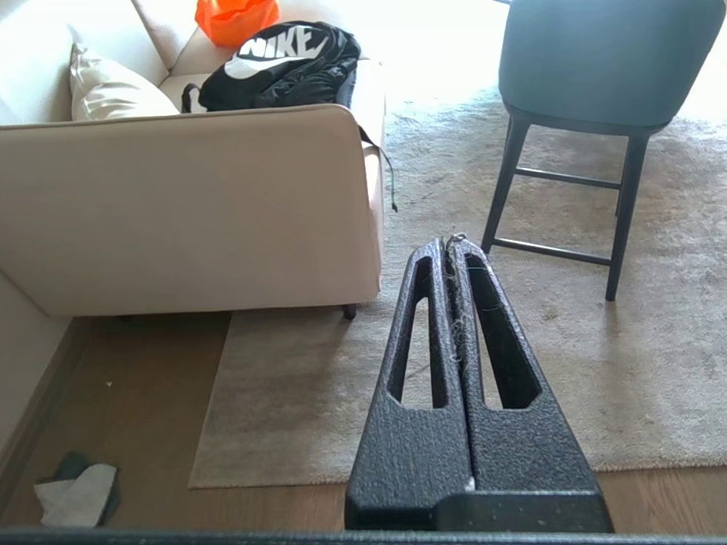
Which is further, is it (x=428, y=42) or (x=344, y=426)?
(x=428, y=42)

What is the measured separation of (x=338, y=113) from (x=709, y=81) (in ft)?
6.515

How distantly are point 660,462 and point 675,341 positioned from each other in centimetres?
34.6

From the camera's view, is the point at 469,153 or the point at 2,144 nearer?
the point at 2,144

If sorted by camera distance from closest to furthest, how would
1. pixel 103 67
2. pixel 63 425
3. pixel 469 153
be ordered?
1. pixel 103 67
2. pixel 63 425
3. pixel 469 153

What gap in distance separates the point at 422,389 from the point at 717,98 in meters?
1.817

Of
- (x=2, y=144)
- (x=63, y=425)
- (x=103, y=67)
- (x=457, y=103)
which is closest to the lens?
(x=2, y=144)

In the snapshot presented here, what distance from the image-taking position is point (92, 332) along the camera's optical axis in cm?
145.4

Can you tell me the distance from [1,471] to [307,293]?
30.51 inches

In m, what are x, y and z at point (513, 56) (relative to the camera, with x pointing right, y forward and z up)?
(0.302, 0.957, 0.435)

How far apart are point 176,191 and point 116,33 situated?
658 millimetres

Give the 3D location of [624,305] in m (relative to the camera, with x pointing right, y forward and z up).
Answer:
(0.725, 1.289, -0.092)

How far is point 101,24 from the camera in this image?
4.246 ft

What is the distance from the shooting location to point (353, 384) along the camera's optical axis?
4.050 feet

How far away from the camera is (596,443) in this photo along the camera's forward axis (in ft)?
3.460

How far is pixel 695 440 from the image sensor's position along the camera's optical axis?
3.393 feet

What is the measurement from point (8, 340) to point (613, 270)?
1.497m

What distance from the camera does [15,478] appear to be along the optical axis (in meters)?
1.181

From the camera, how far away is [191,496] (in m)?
1.112

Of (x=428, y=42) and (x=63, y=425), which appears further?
(x=428, y=42)

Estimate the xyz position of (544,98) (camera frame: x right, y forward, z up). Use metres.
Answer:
(0.377, 0.982, 0.363)

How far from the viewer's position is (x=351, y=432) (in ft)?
3.776

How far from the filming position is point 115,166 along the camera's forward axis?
36.94 inches
